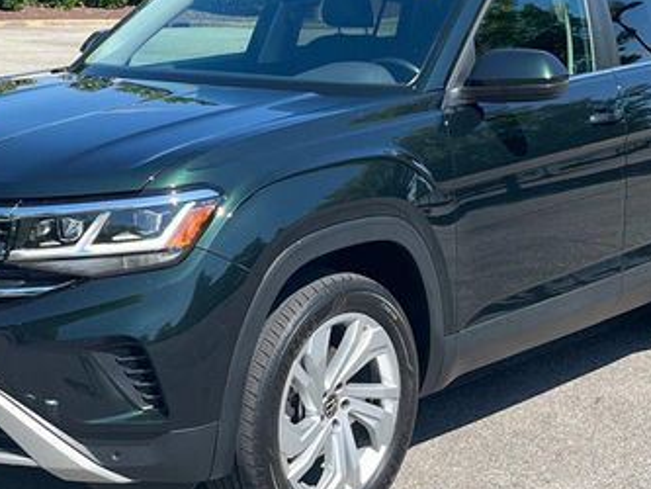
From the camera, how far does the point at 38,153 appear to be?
3761mm

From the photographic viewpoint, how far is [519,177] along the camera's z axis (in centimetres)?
467

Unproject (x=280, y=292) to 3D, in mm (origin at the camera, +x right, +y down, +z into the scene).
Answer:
(-131, 138, 3920)

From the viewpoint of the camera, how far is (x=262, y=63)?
4869 mm

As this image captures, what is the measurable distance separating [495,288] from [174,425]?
1445 mm

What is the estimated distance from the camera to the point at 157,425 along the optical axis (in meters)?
3.63

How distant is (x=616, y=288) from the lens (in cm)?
528

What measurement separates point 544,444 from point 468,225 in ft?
3.30

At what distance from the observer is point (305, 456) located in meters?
4.03

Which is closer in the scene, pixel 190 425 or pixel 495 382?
pixel 190 425

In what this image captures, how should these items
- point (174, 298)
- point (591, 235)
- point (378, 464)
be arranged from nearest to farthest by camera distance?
point (174, 298) → point (378, 464) → point (591, 235)

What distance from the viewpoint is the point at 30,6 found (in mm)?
39127

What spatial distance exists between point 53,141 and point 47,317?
576 mm

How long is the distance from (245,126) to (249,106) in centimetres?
27

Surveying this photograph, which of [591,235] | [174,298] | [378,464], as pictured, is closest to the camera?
[174,298]

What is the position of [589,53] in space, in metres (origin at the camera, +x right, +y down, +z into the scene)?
(1.02, -0.74, 5.22)

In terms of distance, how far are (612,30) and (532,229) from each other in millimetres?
1090

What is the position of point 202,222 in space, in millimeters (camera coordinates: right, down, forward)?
(-333, -61, 3639)

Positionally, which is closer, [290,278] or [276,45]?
[290,278]

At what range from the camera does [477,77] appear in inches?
176

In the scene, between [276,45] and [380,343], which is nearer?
[380,343]

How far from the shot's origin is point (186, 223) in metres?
3.61

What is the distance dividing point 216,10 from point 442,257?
1.60m
